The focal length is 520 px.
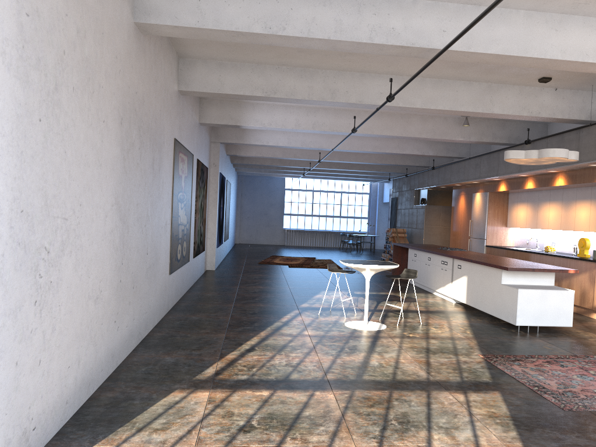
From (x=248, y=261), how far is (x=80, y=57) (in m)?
13.5

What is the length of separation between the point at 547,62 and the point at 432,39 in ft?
4.69

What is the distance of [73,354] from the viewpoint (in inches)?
152

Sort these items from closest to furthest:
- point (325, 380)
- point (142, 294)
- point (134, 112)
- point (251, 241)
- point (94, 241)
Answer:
point (94, 241) → point (325, 380) → point (134, 112) → point (142, 294) → point (251, 241)

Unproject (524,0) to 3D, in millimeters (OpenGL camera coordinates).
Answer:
(2154, 2471, -5444)

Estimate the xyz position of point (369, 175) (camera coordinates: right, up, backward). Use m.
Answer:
(2.13, 2.56, -22.22)

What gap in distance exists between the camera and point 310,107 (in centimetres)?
1122

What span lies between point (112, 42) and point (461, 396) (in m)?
4.46

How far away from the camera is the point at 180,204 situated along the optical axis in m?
8.82

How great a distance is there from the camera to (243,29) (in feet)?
17.5

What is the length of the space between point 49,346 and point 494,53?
512cm

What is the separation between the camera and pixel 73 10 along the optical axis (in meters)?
3.57

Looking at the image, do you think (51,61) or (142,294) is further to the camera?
(142,294)

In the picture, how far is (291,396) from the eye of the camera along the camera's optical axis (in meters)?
4.55

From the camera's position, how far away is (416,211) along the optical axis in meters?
18.0

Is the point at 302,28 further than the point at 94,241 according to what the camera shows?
Yes

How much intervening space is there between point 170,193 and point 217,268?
7.03 metres

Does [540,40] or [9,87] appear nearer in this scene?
[9,87]

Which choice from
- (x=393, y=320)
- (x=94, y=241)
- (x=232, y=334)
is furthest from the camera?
(x=393, y=320)

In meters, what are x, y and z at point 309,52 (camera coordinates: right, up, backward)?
(-0.15, 2.65, -7.47)

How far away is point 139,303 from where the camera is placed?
19.7ft

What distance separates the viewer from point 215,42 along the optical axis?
7.25 metres

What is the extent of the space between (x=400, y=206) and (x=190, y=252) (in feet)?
37.0
